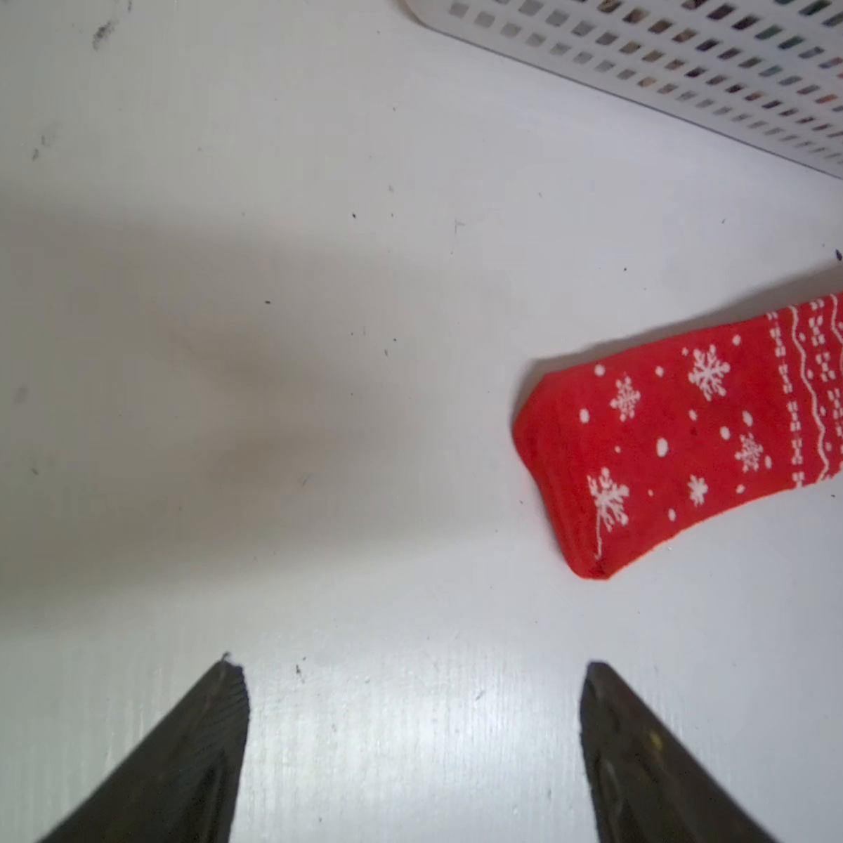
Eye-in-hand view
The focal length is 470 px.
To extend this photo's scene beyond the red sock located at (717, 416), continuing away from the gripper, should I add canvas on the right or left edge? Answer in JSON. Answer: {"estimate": "right"}
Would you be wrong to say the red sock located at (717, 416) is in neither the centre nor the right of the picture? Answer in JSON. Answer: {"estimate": "yes"}
